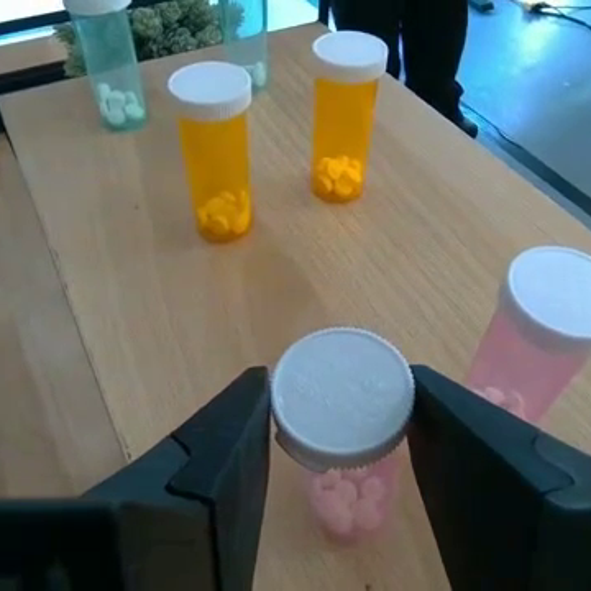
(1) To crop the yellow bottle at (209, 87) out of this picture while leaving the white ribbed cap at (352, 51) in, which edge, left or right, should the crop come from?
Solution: left
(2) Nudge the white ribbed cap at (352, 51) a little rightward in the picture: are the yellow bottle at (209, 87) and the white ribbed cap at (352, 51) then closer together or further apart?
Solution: further apart
